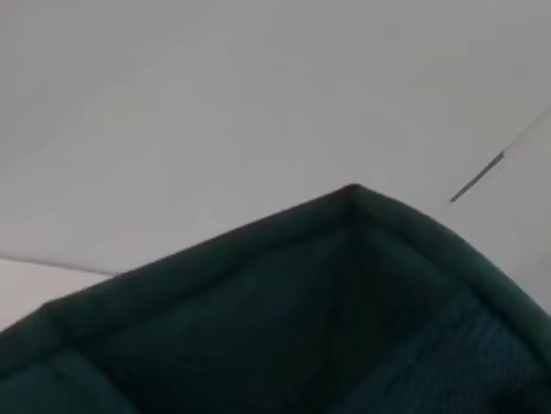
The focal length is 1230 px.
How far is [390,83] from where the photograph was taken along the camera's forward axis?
56.5 cm

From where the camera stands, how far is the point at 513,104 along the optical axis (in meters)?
0.65

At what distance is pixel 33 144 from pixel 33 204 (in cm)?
3.9

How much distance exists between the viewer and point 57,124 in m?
0.47

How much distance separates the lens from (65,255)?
546 millimetres

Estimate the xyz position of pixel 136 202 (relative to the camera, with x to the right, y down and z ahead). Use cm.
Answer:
(-6.0, -0.2, 53.8)

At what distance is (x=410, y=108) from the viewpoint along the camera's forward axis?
0.59 meters

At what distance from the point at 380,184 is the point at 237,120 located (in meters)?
0.14

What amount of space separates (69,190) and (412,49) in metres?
0.16

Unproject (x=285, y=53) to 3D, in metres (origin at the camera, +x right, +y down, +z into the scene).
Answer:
(0.004, -0.063, 0.505)

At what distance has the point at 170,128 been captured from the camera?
0.51 meters

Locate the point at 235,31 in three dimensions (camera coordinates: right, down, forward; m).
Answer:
(-0.016, -0.068, 0.476)

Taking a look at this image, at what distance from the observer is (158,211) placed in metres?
0.55

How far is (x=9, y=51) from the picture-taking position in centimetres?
42.5

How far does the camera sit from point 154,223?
559 millimetres
